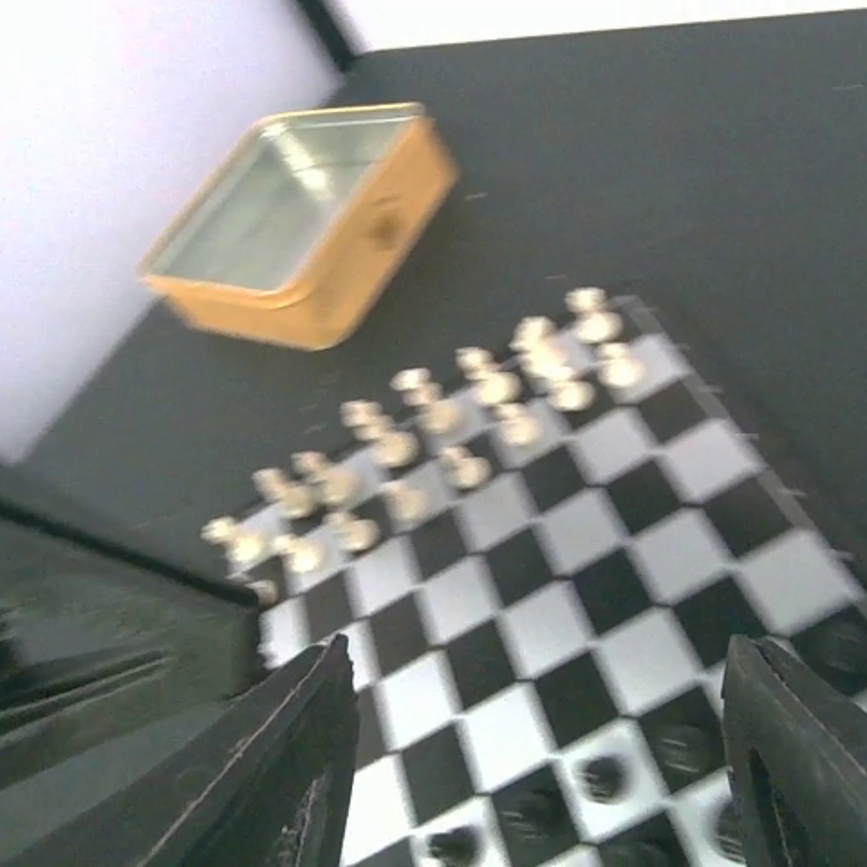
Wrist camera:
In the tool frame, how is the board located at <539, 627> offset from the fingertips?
The hand-frame displacement from the fingertips to the board located at <539, 627> is 0.1 inches to the right, 5.1 inches down and 6.2 inches forward.

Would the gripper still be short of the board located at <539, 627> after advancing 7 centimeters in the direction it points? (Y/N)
Y.

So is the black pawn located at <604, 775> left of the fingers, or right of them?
right

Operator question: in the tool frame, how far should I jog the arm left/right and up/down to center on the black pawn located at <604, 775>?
Move the gripper 1.0 inches to the right and 5.8 inches down.

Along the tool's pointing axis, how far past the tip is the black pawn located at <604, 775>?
About 4.0 inches, forward only.

